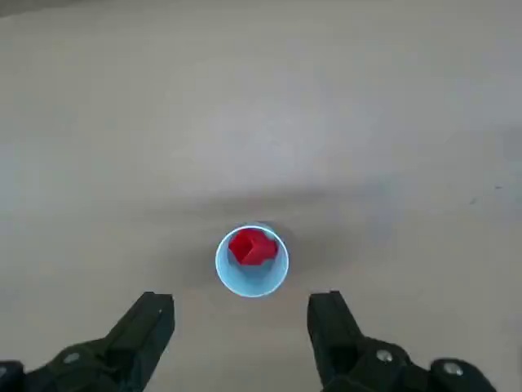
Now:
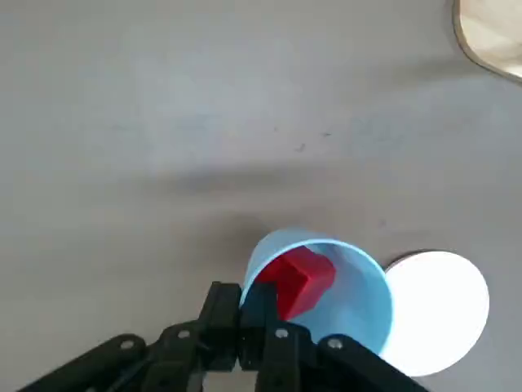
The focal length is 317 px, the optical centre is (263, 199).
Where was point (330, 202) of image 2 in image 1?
[502, 251]
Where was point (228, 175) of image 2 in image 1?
[407, 231]
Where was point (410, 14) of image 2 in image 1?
out of view
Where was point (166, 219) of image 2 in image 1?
[352, 271]
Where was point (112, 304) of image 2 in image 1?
[302, 349]
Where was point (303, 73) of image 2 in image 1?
[473, 136]
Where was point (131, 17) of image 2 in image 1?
[326, 104]
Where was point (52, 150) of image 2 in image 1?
[259, 217]
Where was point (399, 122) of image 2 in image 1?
out of view
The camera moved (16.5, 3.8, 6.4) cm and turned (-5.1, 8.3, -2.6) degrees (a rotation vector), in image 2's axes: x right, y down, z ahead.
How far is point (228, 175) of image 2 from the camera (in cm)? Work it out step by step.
In image 1: (407, 231)
Lens distortion: small
With the camera's turn undone = (407, 231) rotated by (5.1, -8.3, 2.6) degrees = (353, 207)
Parallax in x = 353 − 228 = 125 px
Pixels from centre = 353 − 263 = 90 px
Depth = (focal length × move right − pixels from centre × move ahead) / parallax = (317 × 16.5 − 90 × 6.4) / 125 = (5230.5 − 576) / 125 = 4654.5 / 125 = 37.2 cm
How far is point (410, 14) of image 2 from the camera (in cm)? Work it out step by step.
In image 1: out of view, so can't triangulate
Depth by eye ≈ 36.2 cm
